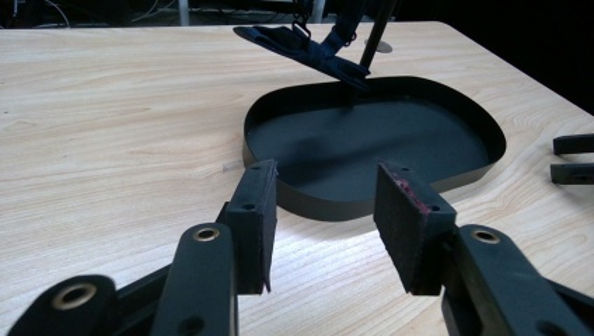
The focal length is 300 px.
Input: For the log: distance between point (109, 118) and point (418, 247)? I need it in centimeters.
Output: Approximately 29.9 cm
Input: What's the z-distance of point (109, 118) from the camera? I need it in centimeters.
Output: Approximately 28.3 cm
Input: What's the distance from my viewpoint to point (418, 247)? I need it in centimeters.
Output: Approximately 7.4 cm
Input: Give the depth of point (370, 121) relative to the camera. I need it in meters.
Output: Approximately 0.353 m
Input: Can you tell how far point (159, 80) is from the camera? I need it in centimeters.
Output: Approximately 33.4 cm
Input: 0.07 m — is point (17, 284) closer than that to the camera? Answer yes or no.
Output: No
